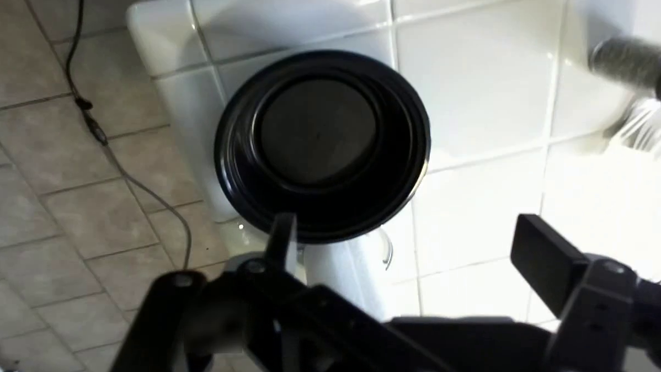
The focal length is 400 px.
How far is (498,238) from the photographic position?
1.606 feet

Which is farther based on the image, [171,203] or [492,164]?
[171,203]

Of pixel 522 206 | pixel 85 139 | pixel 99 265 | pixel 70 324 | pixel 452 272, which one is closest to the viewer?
pixel 522 206

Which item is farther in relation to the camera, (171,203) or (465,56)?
(171,203)

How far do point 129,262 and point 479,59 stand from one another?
5.249 ft

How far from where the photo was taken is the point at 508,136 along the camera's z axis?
41.6cm

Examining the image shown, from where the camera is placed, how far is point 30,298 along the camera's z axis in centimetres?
162.9

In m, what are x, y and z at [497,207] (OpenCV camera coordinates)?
(0.191, 0.025, 0.464)

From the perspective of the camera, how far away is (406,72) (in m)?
0.36

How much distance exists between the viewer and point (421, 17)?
34.0 cm

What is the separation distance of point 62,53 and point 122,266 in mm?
827

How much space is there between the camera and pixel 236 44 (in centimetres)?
33.0

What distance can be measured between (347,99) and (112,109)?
3.855ft

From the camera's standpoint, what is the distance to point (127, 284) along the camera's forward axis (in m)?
1.66

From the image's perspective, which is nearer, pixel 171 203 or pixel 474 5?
pixel 474 5

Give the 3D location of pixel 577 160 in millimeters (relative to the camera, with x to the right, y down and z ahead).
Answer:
(271, -28, 446)

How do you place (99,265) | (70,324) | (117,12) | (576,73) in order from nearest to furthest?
(576,73)
(117,12)
(99,265)
(70,324)

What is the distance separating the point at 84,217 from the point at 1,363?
3.107 feet

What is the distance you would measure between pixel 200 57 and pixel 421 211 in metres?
0.27

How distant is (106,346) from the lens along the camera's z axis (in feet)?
6.01

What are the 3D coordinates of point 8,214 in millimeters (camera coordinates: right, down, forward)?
(-1136, 102, 1422)

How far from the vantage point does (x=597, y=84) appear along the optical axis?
40.0 centimetres

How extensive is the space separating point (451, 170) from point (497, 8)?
0.519ft
